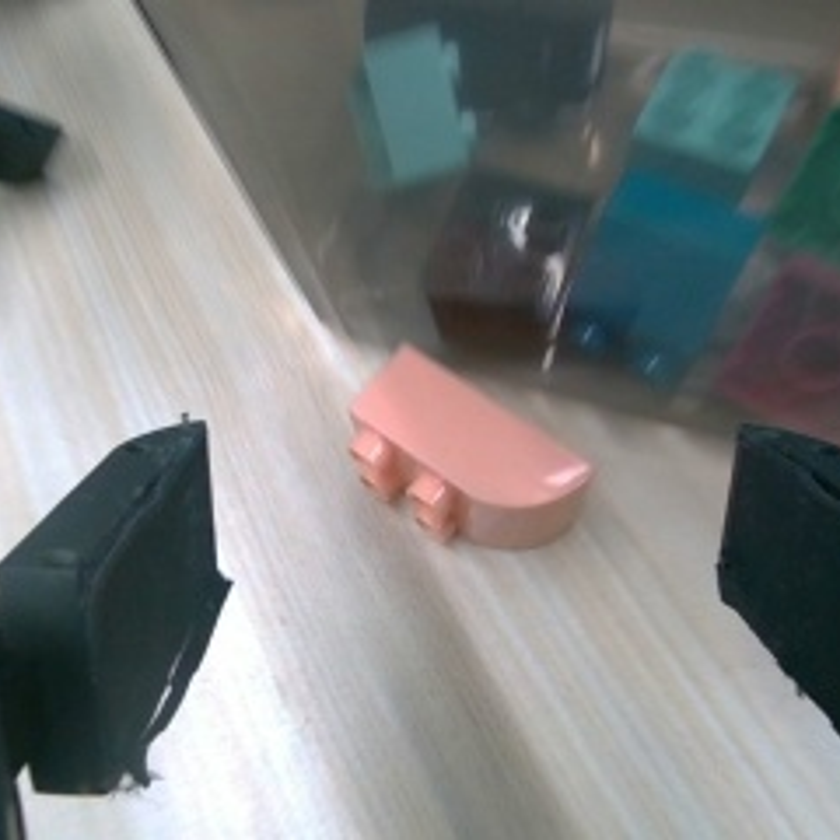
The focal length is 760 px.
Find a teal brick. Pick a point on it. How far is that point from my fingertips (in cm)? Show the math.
Where the fingertips would meet: at (461, 464), depth ≈ 11.2 cm
Teal brick: at (708, 120), depth ≈ 18.9 cm
Forward = object depth - fingertip depth = 18.9 - 11.2 = 7.7 cm
Right of the fingertips ≈ 6.8 cm
Down from the fingertips ≈ -8.1 cm
Straight-line distance = √(forward² + right² + down²) = √(7.7² + 6.8² + (-8.1)²) = 13.1 cm
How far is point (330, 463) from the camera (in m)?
0.186
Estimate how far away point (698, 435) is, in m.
0.181
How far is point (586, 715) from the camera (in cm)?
15.7
